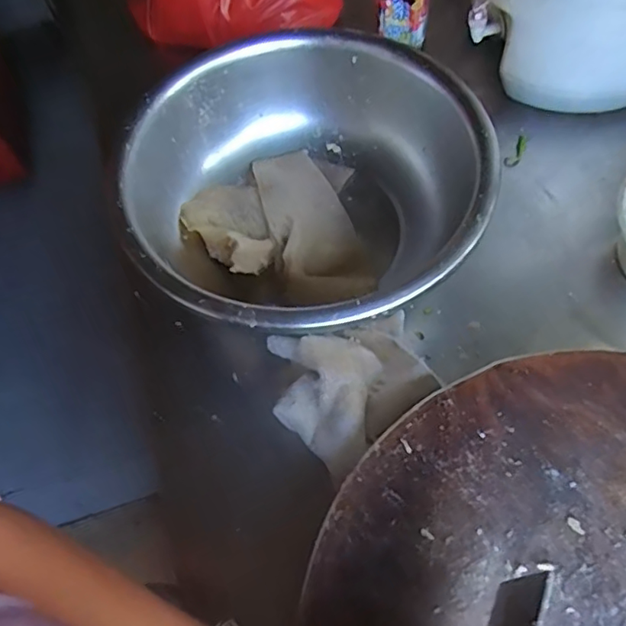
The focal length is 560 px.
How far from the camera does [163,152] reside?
0.616 m

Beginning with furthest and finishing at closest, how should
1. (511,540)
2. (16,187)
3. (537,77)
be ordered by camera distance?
(16,187)
(537,77)
(511,540)

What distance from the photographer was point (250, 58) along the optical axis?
24.96 inches

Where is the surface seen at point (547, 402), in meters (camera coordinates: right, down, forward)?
(0.190, 0.072, 0.455)

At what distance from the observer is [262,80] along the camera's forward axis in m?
0.652

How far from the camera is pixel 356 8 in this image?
1.084 meters

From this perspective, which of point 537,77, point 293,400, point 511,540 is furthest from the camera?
point 537,77

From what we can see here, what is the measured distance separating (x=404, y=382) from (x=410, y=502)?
11.1 centimetres

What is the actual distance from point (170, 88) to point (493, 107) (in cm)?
43.1

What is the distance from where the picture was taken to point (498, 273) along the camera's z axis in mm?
619

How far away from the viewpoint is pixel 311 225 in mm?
626

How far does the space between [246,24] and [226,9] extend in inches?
1.32

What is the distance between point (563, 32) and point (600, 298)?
0.292 metres

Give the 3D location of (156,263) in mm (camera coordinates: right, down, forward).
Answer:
(-136, -43, 489)

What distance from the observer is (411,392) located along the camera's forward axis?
19.60 inches

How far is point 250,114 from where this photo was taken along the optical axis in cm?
67.8

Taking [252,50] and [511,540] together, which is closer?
[511,540]

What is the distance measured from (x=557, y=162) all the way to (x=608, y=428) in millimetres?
370

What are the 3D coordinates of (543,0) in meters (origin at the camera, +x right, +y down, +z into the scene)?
(0.245, -0.332, 0.589)

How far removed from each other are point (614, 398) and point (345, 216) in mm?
329

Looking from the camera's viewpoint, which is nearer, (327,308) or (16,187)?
(327,308)

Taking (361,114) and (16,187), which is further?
(16,187)

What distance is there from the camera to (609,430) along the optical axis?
44.3 centimetres
